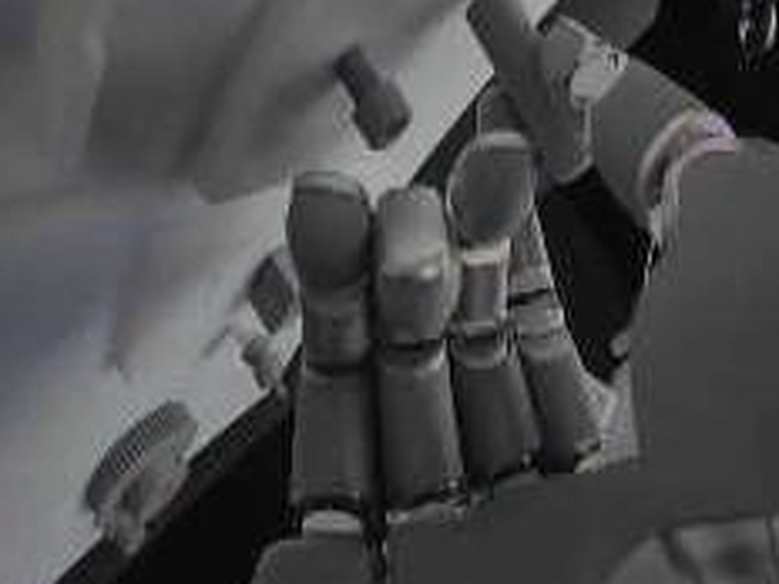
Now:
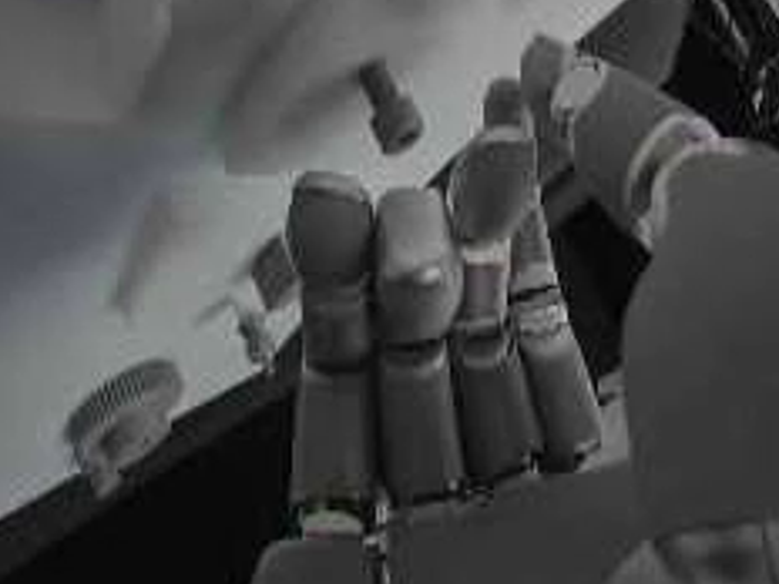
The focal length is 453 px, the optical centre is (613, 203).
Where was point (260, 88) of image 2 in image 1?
[227, 106]
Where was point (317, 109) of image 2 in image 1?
[292, 114]
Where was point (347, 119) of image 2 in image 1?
[327, 118]
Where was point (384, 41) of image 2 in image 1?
[358, 27]
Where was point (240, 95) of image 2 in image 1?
[205, 119]
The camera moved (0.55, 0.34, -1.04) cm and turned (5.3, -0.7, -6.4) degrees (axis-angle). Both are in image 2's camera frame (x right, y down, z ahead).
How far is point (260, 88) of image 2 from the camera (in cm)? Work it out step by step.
In image 1: (227, 106)
Lens distortion: too large to triangulate
Depth by eye ≈ 8.8 cm
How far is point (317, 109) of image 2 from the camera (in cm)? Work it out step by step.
In image 1: (292, 114)
Lens distortion: too large to triangulate
Depth by eye ≈ 10.9 cm
